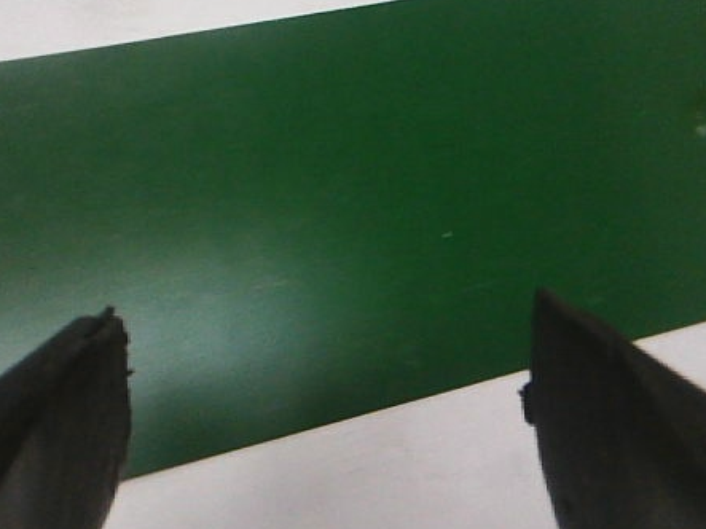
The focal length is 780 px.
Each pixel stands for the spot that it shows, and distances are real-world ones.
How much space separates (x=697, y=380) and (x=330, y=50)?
0.218 metres

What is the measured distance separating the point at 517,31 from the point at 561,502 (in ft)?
0.736

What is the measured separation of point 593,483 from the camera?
10.3cm

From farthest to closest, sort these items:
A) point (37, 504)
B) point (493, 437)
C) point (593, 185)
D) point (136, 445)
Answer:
point (493, 437) > point (593, 185) > point (136, 445) > point (37, 504)

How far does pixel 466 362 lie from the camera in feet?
0.914

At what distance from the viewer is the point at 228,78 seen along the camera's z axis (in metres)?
0.284

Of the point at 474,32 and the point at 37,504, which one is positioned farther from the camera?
the point at 474,32

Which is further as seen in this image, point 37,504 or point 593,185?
point 593,185

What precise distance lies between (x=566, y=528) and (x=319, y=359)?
0.164m

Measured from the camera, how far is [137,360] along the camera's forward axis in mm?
263

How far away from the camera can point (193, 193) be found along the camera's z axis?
27.6cm

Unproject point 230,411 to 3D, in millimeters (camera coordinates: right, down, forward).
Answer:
(-41, 49, 266)

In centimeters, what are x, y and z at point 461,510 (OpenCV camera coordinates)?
(4.4, 9.9, 33.4)

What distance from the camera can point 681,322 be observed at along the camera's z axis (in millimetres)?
290

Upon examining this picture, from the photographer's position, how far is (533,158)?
0.292 meters

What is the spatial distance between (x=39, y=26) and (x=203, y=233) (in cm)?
14.7

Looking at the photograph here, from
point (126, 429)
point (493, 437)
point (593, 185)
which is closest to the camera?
point (126, 429)

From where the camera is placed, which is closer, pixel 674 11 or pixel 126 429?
pixel 126 429

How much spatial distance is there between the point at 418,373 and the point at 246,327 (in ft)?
0.202

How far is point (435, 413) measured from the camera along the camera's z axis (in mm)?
339

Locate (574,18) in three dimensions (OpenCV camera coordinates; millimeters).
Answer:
(87, -97, 303)

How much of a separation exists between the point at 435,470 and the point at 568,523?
0.229 meters

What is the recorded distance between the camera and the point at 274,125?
0.283 meters
